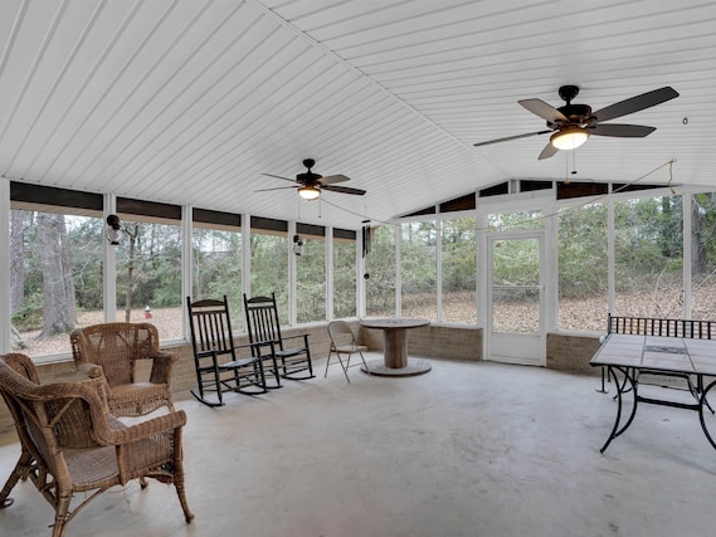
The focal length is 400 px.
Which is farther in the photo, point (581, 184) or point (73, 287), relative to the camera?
point (581, 184)

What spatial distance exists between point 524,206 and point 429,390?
346 centimetres

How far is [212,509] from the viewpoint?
8.36 feet

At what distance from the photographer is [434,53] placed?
9.72 ft

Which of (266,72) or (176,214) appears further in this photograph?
(176,214)

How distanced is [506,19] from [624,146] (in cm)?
269

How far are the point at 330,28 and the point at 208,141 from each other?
6.05 ft

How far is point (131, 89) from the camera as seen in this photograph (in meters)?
3.06

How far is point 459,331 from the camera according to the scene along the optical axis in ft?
23.1

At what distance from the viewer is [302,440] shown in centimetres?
360

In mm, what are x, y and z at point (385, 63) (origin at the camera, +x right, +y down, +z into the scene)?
(222, -1621, 3189)

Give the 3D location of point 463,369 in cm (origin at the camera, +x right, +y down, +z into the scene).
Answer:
(165, 157, 624)

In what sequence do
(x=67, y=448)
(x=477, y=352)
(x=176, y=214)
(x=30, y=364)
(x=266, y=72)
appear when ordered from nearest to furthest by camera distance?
(x=67, y=448) → (x=30, y=364) → (x=266, y=72) → (x=176, y=214) → (x=477, y=352)

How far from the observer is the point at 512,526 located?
2308 mm

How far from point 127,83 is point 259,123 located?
1118 millimetres

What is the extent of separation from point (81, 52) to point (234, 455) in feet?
10.1

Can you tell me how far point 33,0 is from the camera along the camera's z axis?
7.18ft

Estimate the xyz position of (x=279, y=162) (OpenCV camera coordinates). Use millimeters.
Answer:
(-895, -1219, 4687)

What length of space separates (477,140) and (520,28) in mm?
2373

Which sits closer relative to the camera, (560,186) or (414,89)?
(414,89)

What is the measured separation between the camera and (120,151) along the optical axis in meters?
3.95

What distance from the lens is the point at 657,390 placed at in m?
4.91

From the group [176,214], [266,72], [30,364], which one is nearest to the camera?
[30,364]
